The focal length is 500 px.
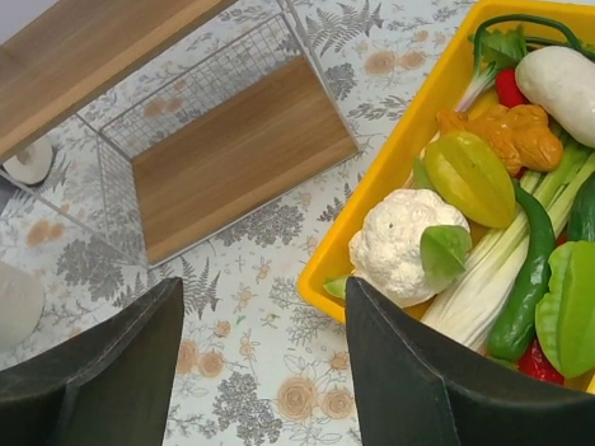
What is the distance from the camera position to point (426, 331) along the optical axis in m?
0.103

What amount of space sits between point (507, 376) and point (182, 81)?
2.517 feet

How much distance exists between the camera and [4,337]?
0.636 metres

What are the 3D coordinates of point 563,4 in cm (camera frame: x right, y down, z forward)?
(25.5, -21.0, 49.1)

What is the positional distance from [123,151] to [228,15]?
28.7cm

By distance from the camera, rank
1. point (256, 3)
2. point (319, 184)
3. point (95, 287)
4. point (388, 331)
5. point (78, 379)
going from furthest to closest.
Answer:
1. point (256, 3)
2. point (95, 287)
3. point (319, 184)
4. point (388, 331)
5. point (78, 379)

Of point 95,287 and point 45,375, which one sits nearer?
point 45,375

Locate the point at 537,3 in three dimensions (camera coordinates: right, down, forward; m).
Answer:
(0.234, -0.216, 0.501)

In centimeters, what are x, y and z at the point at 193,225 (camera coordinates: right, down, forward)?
(-12.8, 0.3, 61.0)

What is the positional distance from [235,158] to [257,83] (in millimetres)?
123

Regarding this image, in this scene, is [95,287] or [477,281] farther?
[95,287]

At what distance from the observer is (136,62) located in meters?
0.391

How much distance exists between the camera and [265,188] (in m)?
0.593

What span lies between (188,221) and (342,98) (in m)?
0.246

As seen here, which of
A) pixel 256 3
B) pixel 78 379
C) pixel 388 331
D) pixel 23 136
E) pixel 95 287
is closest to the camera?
pixel 78 379

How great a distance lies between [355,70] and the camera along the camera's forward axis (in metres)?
0.644

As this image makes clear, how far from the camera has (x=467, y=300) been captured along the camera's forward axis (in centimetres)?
41.3

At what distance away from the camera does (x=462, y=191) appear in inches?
17.19

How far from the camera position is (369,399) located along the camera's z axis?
113mm

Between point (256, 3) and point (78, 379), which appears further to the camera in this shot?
point (256, 3)

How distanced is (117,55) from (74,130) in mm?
493

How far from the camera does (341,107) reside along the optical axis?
2.047 feet

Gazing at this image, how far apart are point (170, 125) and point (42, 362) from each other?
27.36 inches
